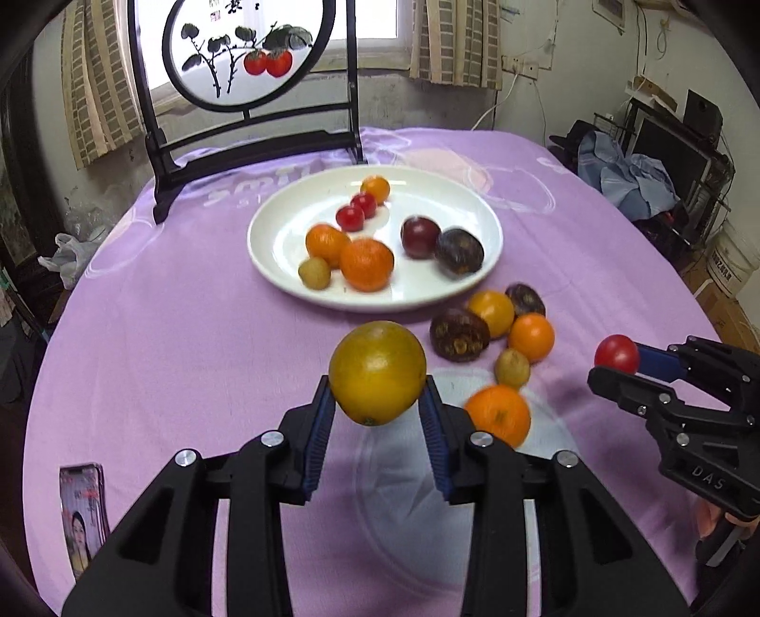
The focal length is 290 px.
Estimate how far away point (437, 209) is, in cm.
33.4
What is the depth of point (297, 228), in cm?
30.7
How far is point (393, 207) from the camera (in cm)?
33.7
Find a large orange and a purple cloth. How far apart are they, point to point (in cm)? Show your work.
Large orange: at (368, 262), depth ≈ 22.5 cm
Purple cloth: at (172, 350), depth ≈ 21.2 cm
Difference across the image ≈ 18.8 cm
Depth difference = 22.5 - 21.2 = 1.3 cm
Straight-line distance = sqrt(difference across the image^2 + depth difference^2) = sqrt(18.8^2 + 1.3^2) = 18.8 cm
